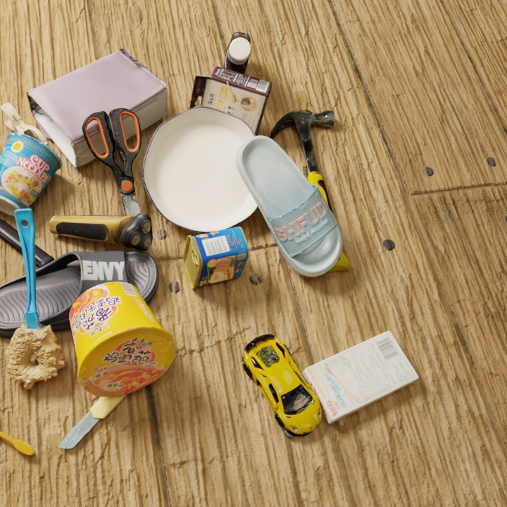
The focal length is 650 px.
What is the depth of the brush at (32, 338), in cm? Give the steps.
Opposite edges: (14, 210), (51, 378)
Physical size across the view ≈ 24.3 cm
Size in the image = sqrt((51 - 14)^2 + (378 - 210)^2) = 172 px
Depth = focal length * physical size / size in the image = 650 * 24.3 / 172 = 91.8 cm
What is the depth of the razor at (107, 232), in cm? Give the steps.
Opposite edges: (51, 231), (152, 228)
Physical size across the view ≈ 15.9 cm
Size in the image = sqrt((152 - 51)^2 + (231 - 228)^2) = 101 px
Depth = focal length * physical size / size in the image = 650 * 15.9 / 101 = 102.3 cm
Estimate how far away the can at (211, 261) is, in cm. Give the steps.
Opposite edges: (184, 263), (248, 251)
Physical size across the view ≈ 10.1 cm
Size in the image = sqrt((248 - 184)^2 + (263 - 251)^2) = 65 px
Depth = focal length * physical size / size in the image = 650 * 10.1 / 65 = 101.0 cm
